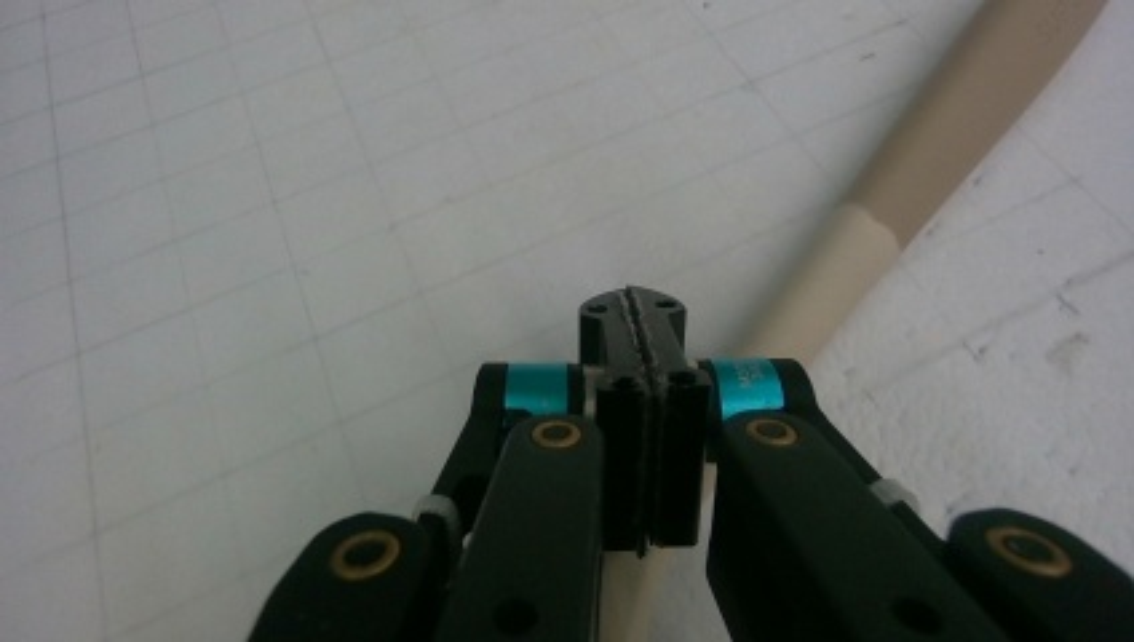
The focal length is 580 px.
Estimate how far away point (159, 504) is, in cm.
10.9
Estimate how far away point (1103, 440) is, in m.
0.107
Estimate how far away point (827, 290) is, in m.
0.119
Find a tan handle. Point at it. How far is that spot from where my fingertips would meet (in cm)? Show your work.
Where the fingertips would meet: at (612, 354), depth ~ 11.2 cm
Tan handle: at (1023, 36), depth ~ 13.8 cm
Ahead = object depth - fingertip depth = 13.8 - 11.2 = 2.6 cm
Right of the fingertips ~ 10.0 cm
Down from the fingertips ~ -7.4 cm
Distance = sqrt(ahead**2 + right**2 + down**2) = sqrt(2.6**2 + 10.0**2 + (-7.4)**2) = 12.7 cm
